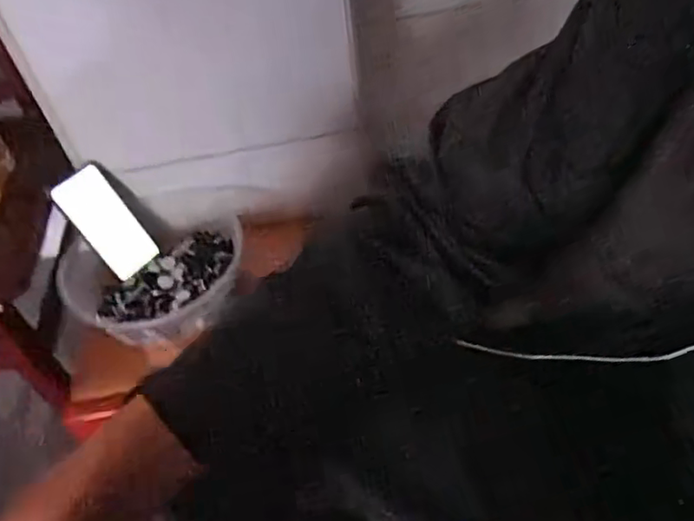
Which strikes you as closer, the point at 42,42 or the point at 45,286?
the point at 42,42

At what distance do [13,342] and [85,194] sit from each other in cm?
21.2

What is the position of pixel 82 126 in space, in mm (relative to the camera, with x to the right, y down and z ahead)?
(-330, -167, 729)

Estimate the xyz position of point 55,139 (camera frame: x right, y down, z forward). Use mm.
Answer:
(-373, -155, 748)

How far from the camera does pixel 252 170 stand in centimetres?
85.9

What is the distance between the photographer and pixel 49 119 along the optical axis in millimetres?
727

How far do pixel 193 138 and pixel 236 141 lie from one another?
5.8 cm

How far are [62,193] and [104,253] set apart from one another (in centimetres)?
9.7

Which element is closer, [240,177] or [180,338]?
[180,338]

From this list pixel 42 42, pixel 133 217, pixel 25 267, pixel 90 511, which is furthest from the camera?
pixel 133 217

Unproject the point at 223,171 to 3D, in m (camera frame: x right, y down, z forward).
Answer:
(-0.180, -0.129, 0.845)

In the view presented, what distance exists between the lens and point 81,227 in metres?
0.79

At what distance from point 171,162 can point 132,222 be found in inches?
4.14

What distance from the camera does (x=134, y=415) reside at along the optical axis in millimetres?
320

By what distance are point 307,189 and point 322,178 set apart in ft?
0.10

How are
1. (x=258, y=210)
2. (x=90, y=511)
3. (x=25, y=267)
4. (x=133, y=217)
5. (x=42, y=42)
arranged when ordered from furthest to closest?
1. (x=258, y=210)
2. (x=133, y=217)
3. (x=25, y=267)
4. (x=42, y=42)
5. (x=90, y=511)

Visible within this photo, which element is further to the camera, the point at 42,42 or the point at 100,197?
the point at 100,197

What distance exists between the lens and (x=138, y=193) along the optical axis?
0.82 meters

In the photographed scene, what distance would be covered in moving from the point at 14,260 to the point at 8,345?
0.12m

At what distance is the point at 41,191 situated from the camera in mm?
751

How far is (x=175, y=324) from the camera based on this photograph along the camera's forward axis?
28.57 inches

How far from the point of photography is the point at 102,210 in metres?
0.80

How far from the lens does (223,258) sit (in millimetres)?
800
